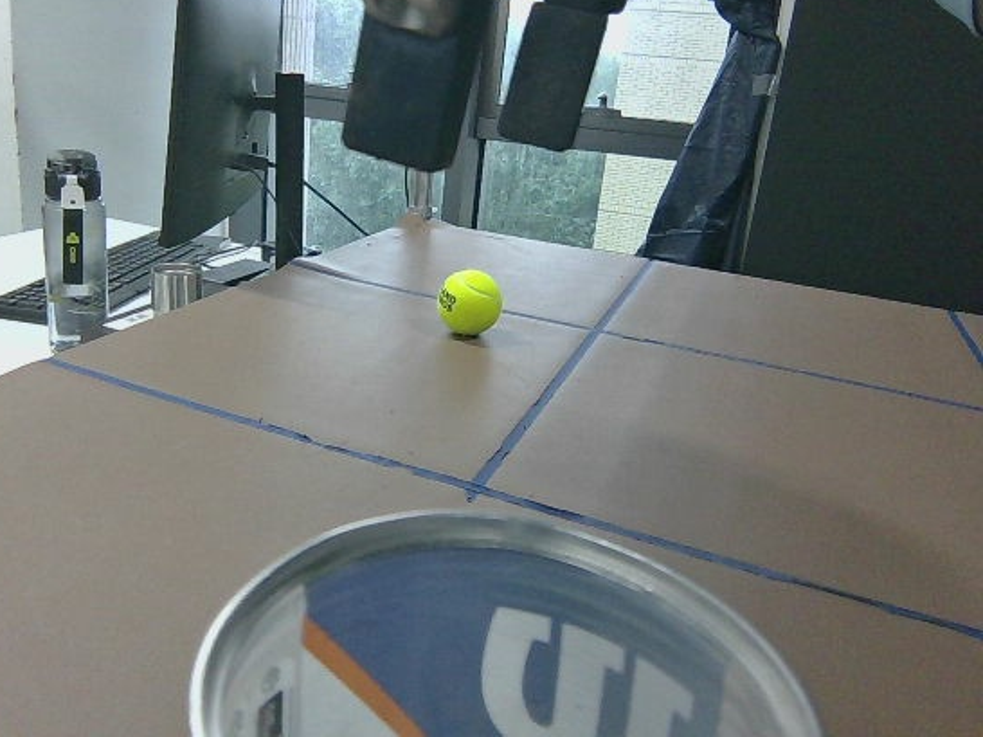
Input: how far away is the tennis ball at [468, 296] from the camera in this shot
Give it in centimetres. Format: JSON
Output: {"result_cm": 85.0}
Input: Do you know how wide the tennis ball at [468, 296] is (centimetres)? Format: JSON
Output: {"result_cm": 6.5}
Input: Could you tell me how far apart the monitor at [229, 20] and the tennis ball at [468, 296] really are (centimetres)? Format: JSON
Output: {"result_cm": 51.1}
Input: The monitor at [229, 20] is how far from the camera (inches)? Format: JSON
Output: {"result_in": 42.2}
